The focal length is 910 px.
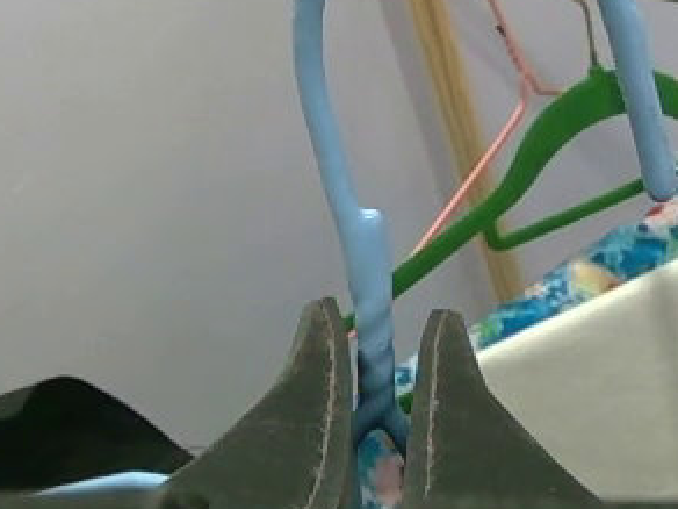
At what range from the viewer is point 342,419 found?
0.099 meters

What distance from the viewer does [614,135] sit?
744 mm

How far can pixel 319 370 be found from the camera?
0.378 ft

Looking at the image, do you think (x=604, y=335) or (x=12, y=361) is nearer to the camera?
(x=604, y=335)

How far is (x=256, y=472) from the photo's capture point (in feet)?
0.281

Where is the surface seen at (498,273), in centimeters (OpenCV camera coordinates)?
(12.2, 1.4, 69.0)

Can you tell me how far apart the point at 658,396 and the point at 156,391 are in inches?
13.61

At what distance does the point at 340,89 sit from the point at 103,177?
168 mm

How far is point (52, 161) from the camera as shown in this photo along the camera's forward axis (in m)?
0.584

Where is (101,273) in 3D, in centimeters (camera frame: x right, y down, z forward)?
(-15.5, 1.1, 62.0)

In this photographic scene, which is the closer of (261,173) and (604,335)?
(604,335)

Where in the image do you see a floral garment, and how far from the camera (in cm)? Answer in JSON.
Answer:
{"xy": [665, 219], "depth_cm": 54.8}

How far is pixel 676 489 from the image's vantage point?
0.533 m

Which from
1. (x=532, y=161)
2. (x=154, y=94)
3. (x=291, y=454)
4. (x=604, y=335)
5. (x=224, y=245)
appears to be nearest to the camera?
(x=291, y=454)

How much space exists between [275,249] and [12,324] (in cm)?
17.7

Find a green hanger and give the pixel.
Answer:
[572,126]

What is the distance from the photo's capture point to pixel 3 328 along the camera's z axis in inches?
23.96

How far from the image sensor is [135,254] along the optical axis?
0.624m

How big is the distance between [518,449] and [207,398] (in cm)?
60.7
